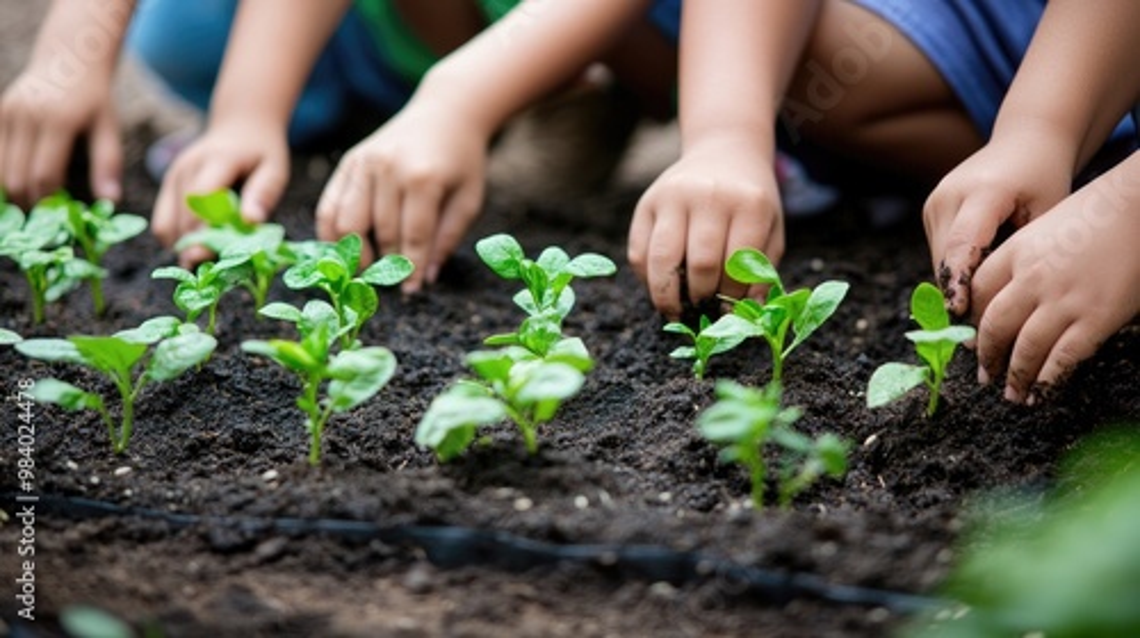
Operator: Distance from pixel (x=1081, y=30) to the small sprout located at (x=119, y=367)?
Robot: 2.4 ft.
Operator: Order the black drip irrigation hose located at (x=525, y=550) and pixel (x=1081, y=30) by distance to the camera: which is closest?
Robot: The black drip irrigation hose located at (x=525, y=550).
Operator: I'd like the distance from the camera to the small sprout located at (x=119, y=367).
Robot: 4.4 ft.
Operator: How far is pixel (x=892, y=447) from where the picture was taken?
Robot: 4.6 ft.
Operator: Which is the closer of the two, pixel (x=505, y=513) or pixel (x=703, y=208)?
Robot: Pixel (x=505, y=513).
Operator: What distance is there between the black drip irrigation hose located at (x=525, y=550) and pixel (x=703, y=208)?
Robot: 1.3 ft.
